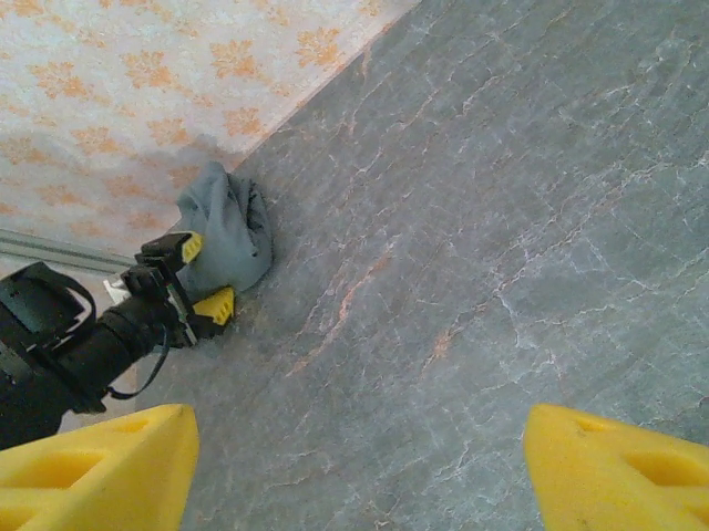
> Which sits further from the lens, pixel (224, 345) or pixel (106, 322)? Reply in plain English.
Checking pixel (106, 322) against pixel (224, 345), the farther from the camera turns out to be pixel (224, 345).
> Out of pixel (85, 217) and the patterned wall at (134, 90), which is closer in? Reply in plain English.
Of pixel (85, 217) and the patterned wall at (134, 90), the camera is closer to the patterned wall at (134, 90).
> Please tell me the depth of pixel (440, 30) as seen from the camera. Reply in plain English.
The estimated depth of pixel (440, 30) from the camera is 41.3 cm.
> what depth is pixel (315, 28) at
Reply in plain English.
In camera coordinates, pixel (315, 28) has a depth of 45.7 cm.
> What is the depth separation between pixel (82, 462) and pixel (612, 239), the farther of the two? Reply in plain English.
The extra depth of pixel (612, 239) over pixel (82, 462) is 20.4 cm.
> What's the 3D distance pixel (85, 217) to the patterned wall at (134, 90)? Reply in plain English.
The 3D distance between pixel (85, 217) and the patterned wall at (134, 90) comes to 29.0 cm.
